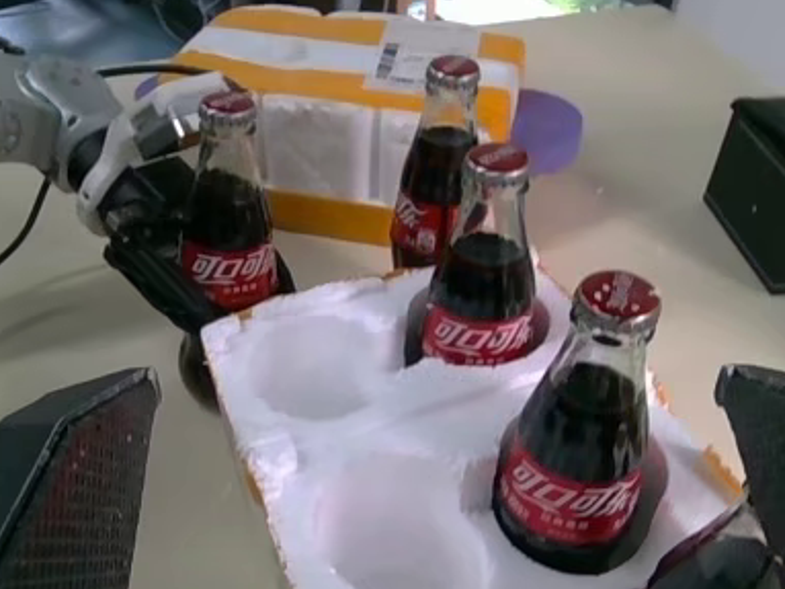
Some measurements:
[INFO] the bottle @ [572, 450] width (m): 0.045
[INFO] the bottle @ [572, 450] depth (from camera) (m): 0.282
